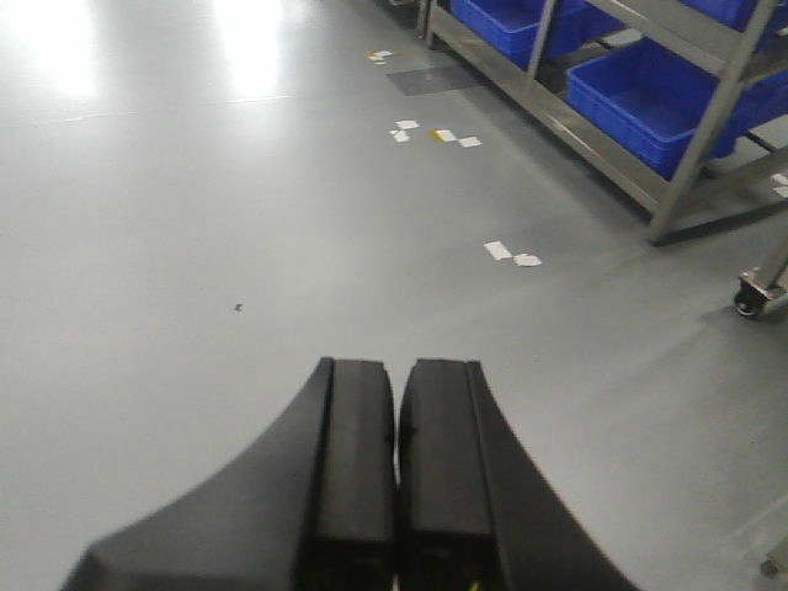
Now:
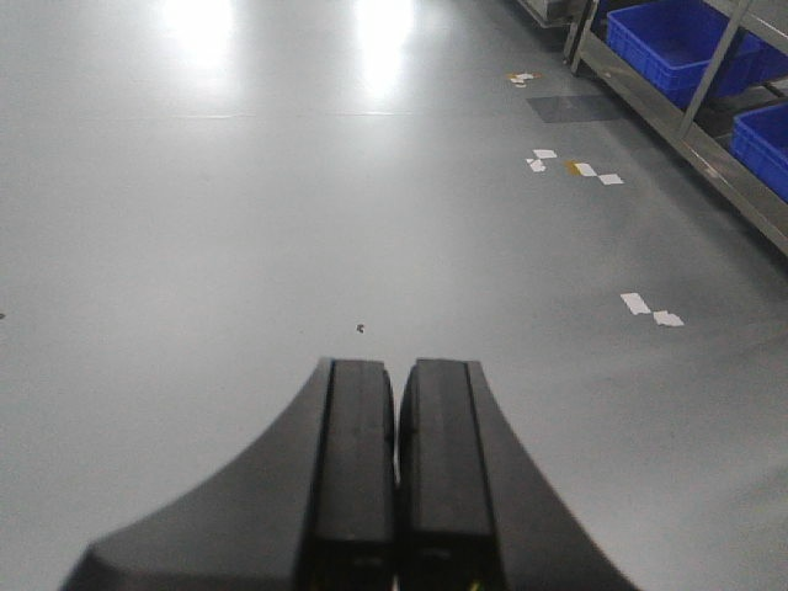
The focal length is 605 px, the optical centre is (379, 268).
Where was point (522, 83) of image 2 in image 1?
[381, 60]
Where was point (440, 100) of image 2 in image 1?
[302, 86]
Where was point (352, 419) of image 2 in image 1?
on the gripper
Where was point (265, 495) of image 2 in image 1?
on the gripper
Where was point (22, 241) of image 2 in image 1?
out of view
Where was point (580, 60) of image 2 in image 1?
[433, 34]
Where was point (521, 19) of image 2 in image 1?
out of view
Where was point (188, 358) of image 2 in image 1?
[60, 412]
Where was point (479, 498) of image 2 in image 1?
on the gripper
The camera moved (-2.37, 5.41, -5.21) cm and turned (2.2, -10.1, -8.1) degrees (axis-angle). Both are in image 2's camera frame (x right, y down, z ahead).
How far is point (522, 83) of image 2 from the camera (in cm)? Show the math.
In image 1: (381, 60)
Lens distortion: small
Corrected for the turn = (381, 60) rotated by (-2.2, 10.1, 8.1) degrees = (516, 92)
Parallax in y = 92 − 83 = 9 px, too small to triangulate
Estimated depth ≈ 235.0 cm
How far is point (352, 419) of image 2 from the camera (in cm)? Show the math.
In image 1: it moves with the camera, so can't triangulate
Estimated depth ≈ 10.4 cm
